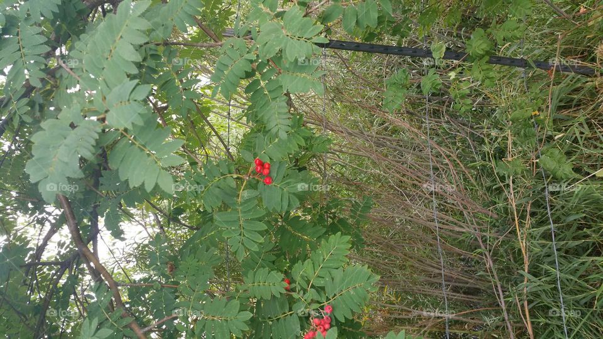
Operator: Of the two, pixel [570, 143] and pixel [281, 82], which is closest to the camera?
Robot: Pixel [281, 82] sits closer.
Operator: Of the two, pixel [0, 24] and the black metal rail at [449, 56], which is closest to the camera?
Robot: Pixel [0, 24] sits closer.
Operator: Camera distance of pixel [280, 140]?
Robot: About 2.05 meters from the camera.
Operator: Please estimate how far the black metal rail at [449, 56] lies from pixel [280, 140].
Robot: I get 0.66 meters.
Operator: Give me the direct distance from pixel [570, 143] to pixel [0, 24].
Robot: I get 1.95 meters.
